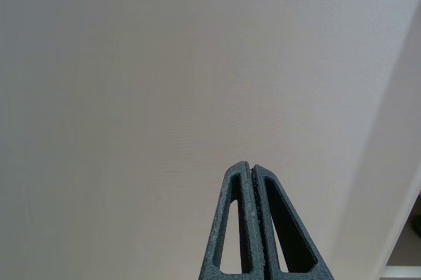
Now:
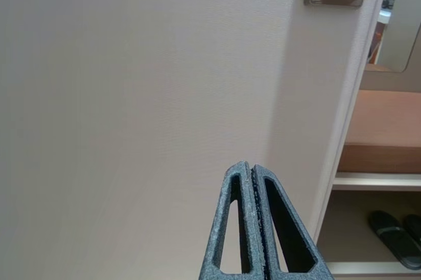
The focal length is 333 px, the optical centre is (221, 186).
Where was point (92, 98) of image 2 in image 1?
[197, 102]
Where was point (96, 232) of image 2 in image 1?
[176, 233]
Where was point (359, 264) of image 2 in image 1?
[408, 268]
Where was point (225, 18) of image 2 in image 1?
[344, 25]
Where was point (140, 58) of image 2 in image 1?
[252, 63]
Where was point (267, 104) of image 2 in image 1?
[371, 110]
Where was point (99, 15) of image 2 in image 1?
[219, 20]
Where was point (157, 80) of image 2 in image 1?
[265, 85]
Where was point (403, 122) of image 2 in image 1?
out of view
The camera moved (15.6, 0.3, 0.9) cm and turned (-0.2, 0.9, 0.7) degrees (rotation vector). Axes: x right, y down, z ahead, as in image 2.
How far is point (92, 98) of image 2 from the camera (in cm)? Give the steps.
Match in image 1: (197, 102)
Lens distortion: small
Without the rotation = (197, 102) rotated by (0.2, -0.9, -0.7) degrees = (191, 101)
Parallax in x = 191 − 92 = 99 px
Pixels from centre = 191 − 221 = -30 px
Depth = (focal length × move right − pixels from centre × move ahead) ÷ parallax = (333 × 15.6 − (-30) × 0.9) ÷ 99 = (5194.8 − (-27)) ÷ 99 = 5221.8 ÷ 99 = 52.7 cm
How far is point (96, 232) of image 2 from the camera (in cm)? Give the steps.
Match in image 1: (176, 233)
Lens distortion: small
Without the rotation = (176, 233) rotated by (0.2, -0.9, -0.7) degrees = (171, 232)
Parallax in x = 171 − 96 = 75 px
Pixels from centre = 171 − 221 = -50 px
Depth = (focal length × move right − pixels from centre × move ahead) ÷ parallax = (333 × 15.6 − (-50) × 0.9) ÷ 75 = (5194.8 − (-45)) ÷ 75 = 5239.8 ÷ 75 = 69.9 cm
